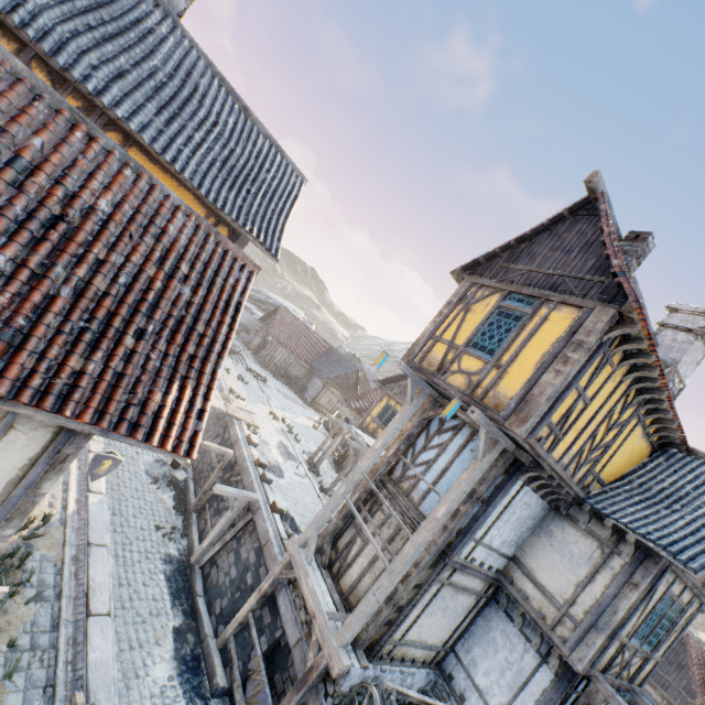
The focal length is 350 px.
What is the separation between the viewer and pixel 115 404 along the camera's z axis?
4.66m

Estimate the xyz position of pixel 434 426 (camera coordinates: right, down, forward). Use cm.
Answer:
(240, 218, 1031)

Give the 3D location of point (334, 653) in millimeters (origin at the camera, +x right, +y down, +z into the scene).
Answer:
(-392, 6494, 7598)

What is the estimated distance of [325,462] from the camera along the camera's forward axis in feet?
73.6

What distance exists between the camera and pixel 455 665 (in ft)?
30.8

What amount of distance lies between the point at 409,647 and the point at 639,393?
813 cm

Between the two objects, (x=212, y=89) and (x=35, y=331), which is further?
(x=212, y=89)

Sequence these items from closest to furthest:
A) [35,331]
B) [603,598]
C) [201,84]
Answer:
[35,331] < [603,598] < [201,84]

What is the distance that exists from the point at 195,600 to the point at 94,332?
1063 cm

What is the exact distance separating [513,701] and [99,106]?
1606 cm

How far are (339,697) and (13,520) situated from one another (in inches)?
286

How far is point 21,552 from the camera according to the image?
19.7 ft

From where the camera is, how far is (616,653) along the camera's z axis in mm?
7812

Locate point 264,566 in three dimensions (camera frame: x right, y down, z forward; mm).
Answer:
(-2715, 6643, 10930)

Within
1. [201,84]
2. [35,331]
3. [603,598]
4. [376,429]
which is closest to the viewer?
[35,331]

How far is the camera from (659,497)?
8555 millimetres

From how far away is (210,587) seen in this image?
11.5 metres

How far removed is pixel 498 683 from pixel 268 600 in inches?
245

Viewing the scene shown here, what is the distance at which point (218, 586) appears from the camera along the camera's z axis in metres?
11.4

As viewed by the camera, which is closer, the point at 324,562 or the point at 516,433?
the point at 516,433

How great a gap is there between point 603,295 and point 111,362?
873 centimetres

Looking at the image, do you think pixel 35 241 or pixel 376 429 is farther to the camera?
pixel 376 429

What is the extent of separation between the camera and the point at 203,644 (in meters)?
9.98
